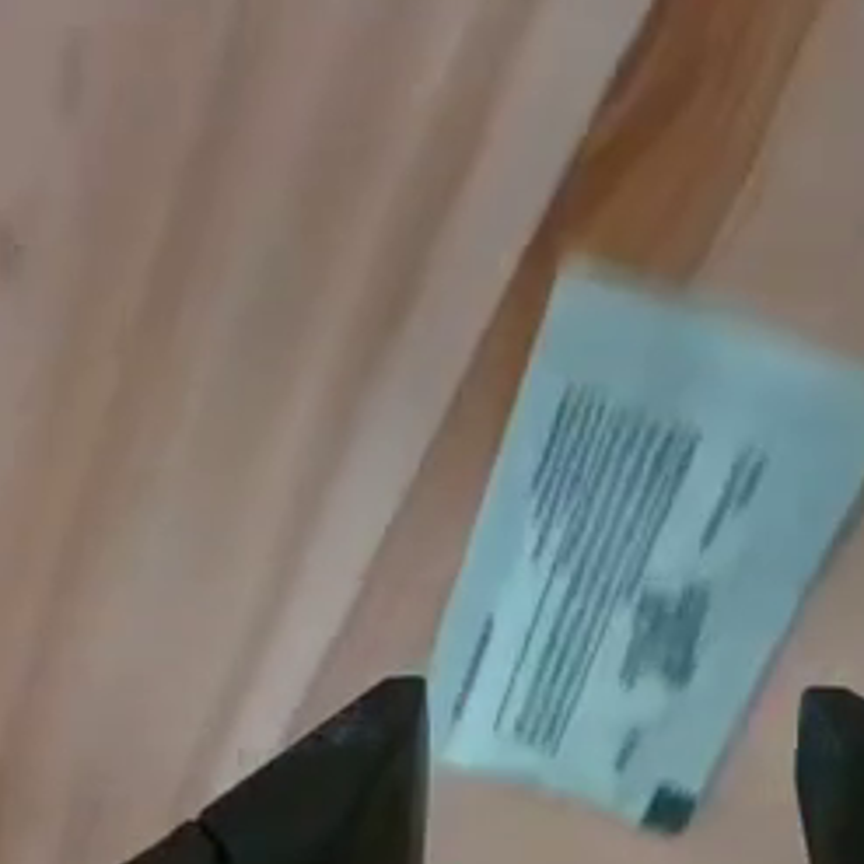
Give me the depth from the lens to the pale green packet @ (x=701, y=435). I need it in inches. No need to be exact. 5 inches.
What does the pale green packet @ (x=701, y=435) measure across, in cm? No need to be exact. 4 centimeters.
